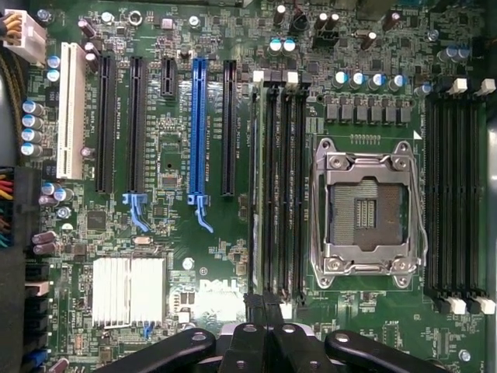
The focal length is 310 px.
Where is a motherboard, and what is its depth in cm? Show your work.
Position in the image: (228, 151)
Opposite edges: (42, 186), (484, 186)
Apparent span = 484 - 42 = 442 px
Physical span: about 30.5 cm
Depth = focal length * physical span / apparent span = 310 * 30.5 / 442 = 21.4 cm
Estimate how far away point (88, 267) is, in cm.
20.3
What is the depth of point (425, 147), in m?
0.22
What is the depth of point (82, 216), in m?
0.20
